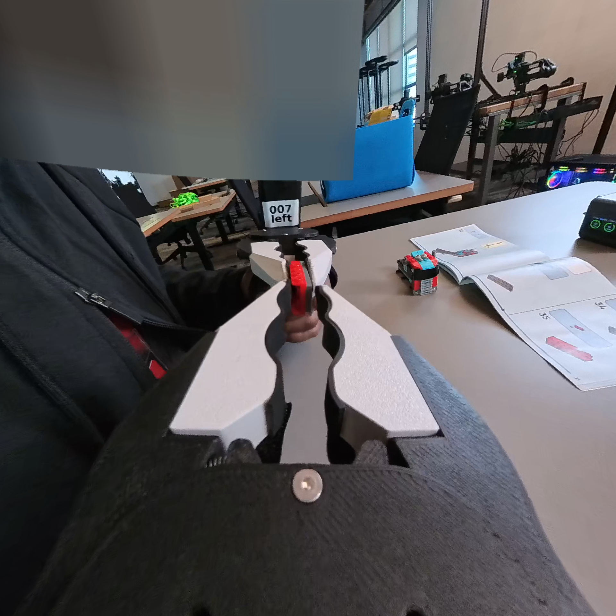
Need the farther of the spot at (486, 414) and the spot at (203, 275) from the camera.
the spot at (203, 275)
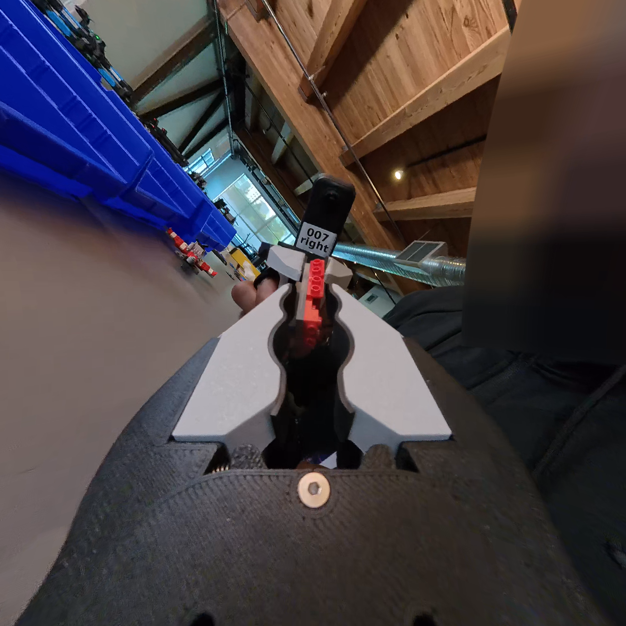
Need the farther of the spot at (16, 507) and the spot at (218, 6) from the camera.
the spot at (218, 6)
